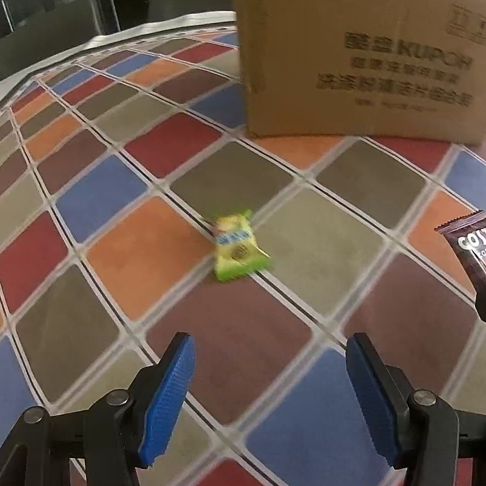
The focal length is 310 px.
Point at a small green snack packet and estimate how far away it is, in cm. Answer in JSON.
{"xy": [238, 253], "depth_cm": 16.6}
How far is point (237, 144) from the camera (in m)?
0.230
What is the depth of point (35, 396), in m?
0.131
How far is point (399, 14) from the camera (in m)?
0.134
